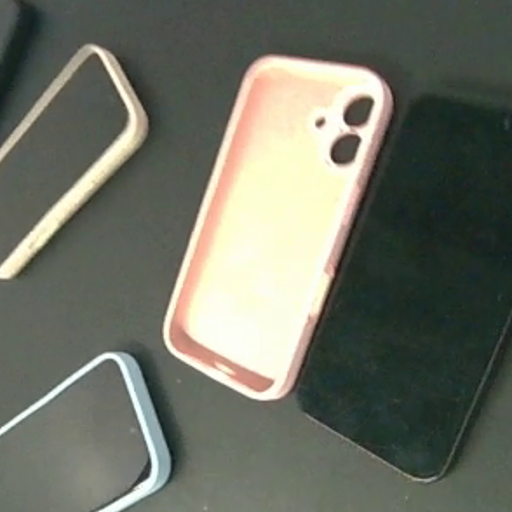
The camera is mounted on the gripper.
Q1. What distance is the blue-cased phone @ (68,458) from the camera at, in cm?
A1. 37.1 centimetres, roughly.

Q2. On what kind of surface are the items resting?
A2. A plain, dark grey surface

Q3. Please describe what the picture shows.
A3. The picture shows an empty pink phone case beside a bare black phone, with a cream-edged phone and a light blue-edged phone partly visible on the left, all on a dark surface.

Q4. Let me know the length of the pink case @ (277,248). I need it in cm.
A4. It measures roughly 15.3 centimetres.

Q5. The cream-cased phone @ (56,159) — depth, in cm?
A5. Depth: 41.5 centimetres.

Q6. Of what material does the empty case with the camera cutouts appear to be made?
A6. Silicone or soft plastic

